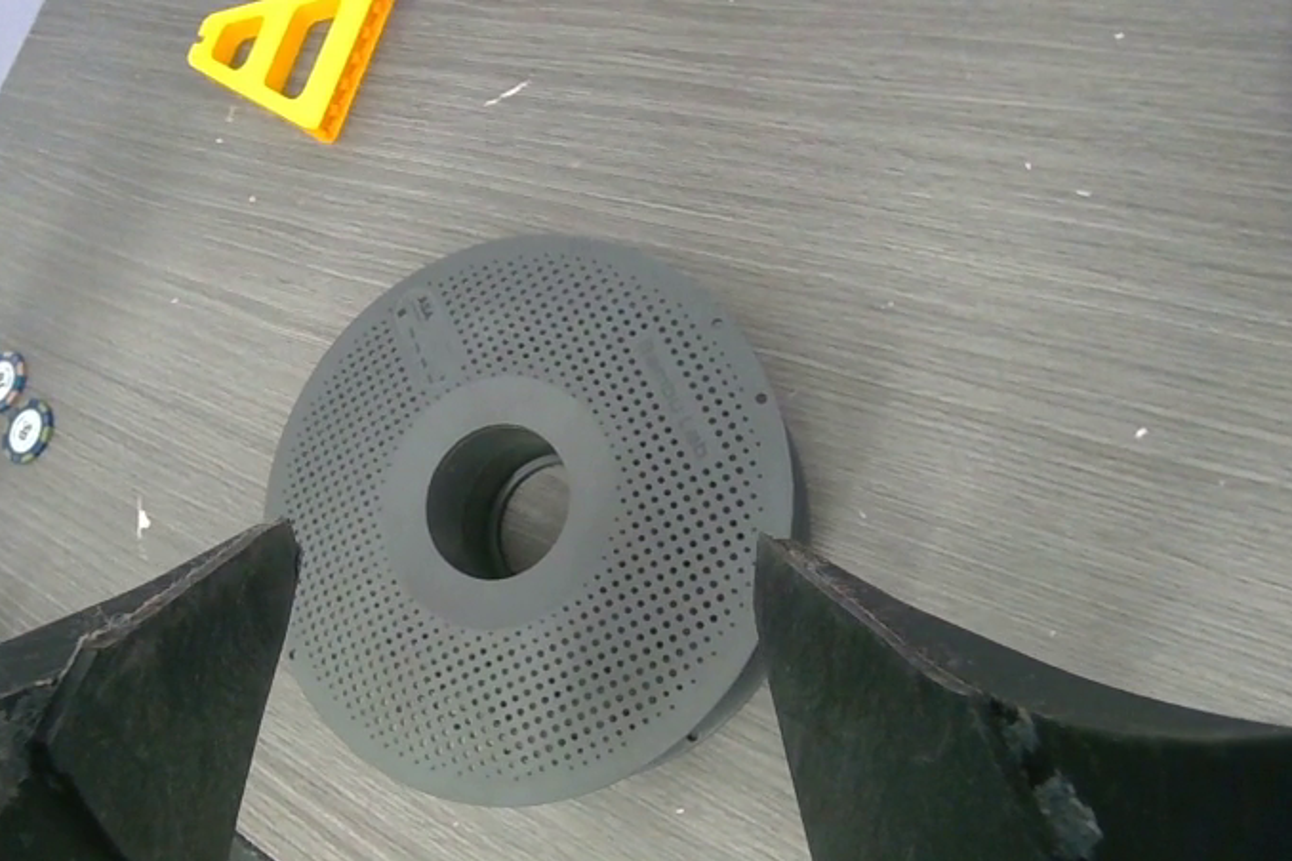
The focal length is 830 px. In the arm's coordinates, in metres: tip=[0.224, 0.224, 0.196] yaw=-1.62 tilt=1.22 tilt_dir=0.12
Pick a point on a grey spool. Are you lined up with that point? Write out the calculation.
Grey spool: at (511, 686)
Spot straight below the gripper: (683, 618)
Gap right in the picture ~ -0.058 m
Gap up in the picture ~ -0.019 m
Picture right, in the arm's axes = (cos(yaw), sin(yaw)) = (cos(-1.62), sin(-1.62)) = (-0.049, -0.999)
Picture up, in the arm's axes = (-sin(yaw), cos(yaw)) = (0.999, -0.049)
Move = gap right * picture right + gap up * picture up = -0.058 * (-0.049, -0.999) + (-0.019) * (0.999, -0.049) = (-0.016, 0.059) m
Target = tip + move = (0.224, 0.224) + (-0.016, 0.059) = (0.208, 0.283) m
Length of the move = sqrt((-0.016)**2 + 0.059**2) = 0.061 m
Lined up (within 0.02 m)? 0.061 >= 0.02, so no
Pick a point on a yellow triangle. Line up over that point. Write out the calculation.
Yellow triangle: at (271, 58)
Spot straight below the gripper: (683, 618)
Gap right in the picture ~ -0.230 m
Gap up in the picture ~ 0.325 m
Picture right, in the arm's axes = (cos(yaw), sin(yaw)) = (cos(-1.62), sin(-1.62)) = (-0.049, -0.999)
Picture up, in the arm's axes = (-sin(yaw), cos(yaw)) = (0.999, -0.049)
Move = gap right * picture right + gap up * picture up = -0.230 * (-0.049, -0.999) + 0.325 * (0.999, -0.049) = (0.336, 0.214) m
Target = tip + move = (0.224, 0.224) + (0.336, 0.214) = (0.560, 0.438) m
Length of the move = sqrt(0.336**2 + 0.214**2) = 0.398 m
Already lined up (within 0.02 m)? 0.398 >= 0.02, so no
